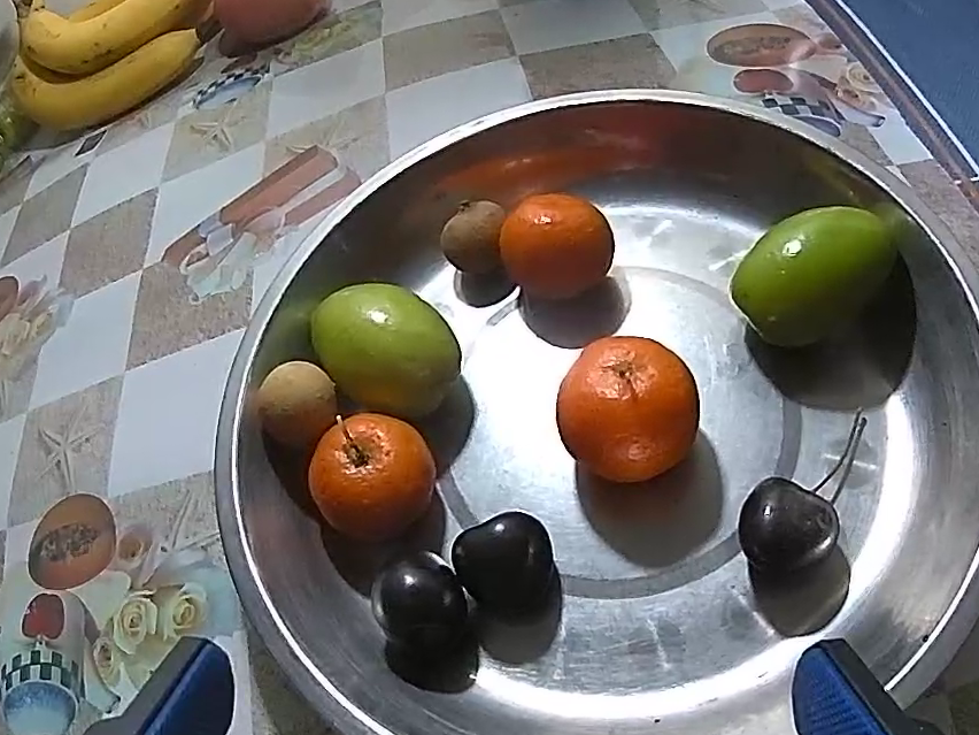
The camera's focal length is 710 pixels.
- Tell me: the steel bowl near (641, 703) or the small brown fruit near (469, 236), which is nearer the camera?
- I'd say the steel bowl.
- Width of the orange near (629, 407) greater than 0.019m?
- yep
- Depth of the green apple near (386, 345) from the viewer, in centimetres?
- The depth is 20.6cm.
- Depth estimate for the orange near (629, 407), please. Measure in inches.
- 7.0in or so.
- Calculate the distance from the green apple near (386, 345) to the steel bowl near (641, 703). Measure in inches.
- roughly 4.9in
